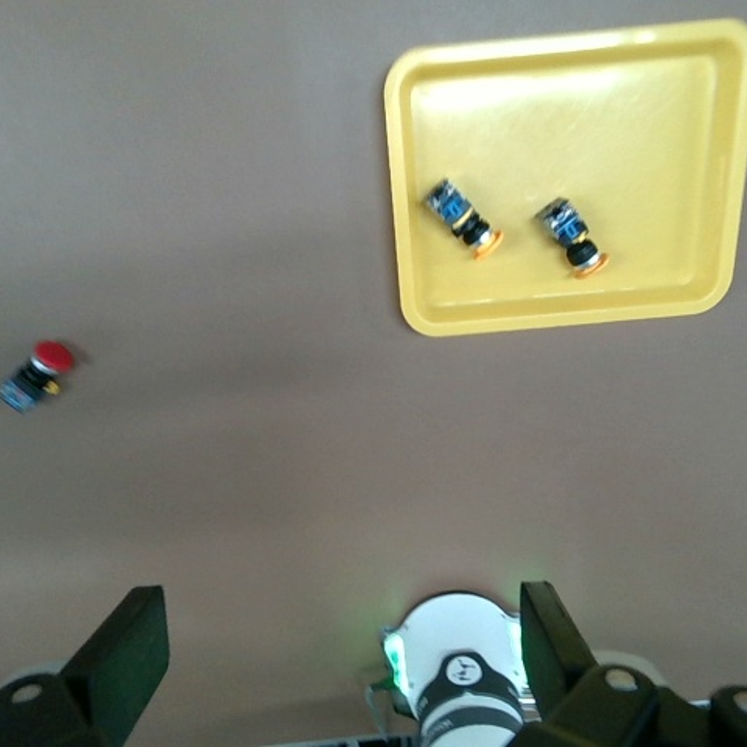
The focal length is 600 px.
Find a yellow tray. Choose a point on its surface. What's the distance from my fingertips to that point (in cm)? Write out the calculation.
Where the fingertips would meet: at (343, 595), depth ~ 16.4 cm
Yellow tray: at (626, 123), depth ~ 57.0 cm
Forward = object depth - fingertip depth = 57.0 - 16.4 = 40.6 cm
Right of the fingertips ~ 24.2 cm
Down from the fingertips ~ -30.0 cm
Total distance = sqrt(forward**2 + right**2 + down**2) = sqrt(40.6**2 + 24.2**2 + (-30.0)**2) = 56.0 cm
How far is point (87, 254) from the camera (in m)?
0.605
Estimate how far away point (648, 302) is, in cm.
61.5
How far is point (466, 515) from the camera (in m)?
0.727
